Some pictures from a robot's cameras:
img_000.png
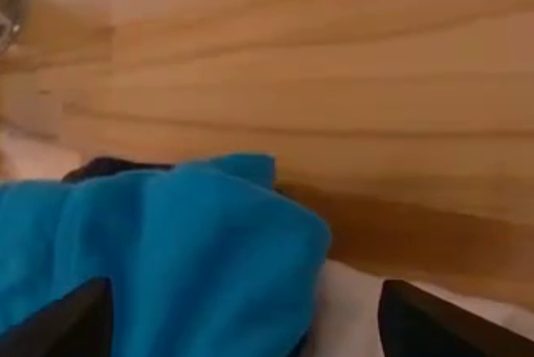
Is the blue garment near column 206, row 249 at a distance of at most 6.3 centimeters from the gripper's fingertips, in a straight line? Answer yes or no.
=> yes
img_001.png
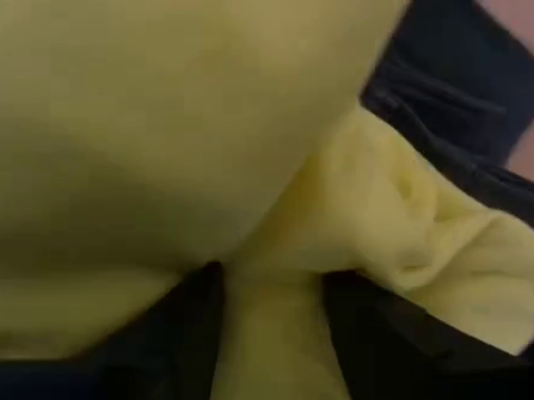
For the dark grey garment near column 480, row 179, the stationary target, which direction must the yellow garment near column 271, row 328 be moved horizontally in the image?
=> right
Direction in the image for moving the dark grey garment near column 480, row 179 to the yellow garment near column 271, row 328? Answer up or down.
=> down
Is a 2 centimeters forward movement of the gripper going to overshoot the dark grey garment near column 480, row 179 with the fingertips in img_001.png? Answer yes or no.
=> no
